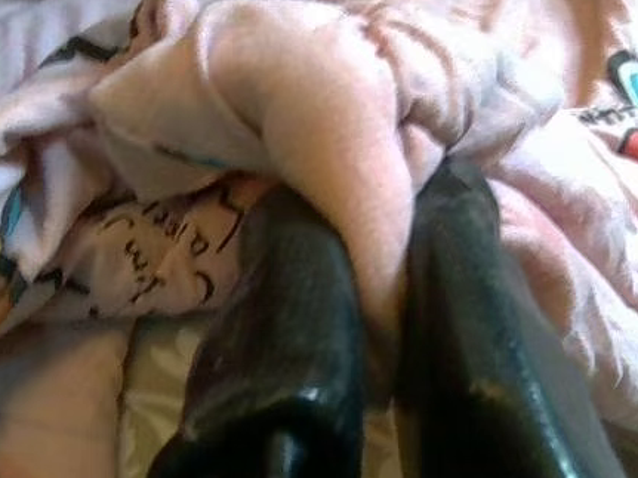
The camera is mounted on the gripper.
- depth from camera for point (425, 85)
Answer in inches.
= 3.2
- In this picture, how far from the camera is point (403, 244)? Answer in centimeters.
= 6.6
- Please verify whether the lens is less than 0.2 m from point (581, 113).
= Nope.
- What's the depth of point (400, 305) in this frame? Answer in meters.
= 0.064
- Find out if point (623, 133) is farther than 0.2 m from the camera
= Yep.
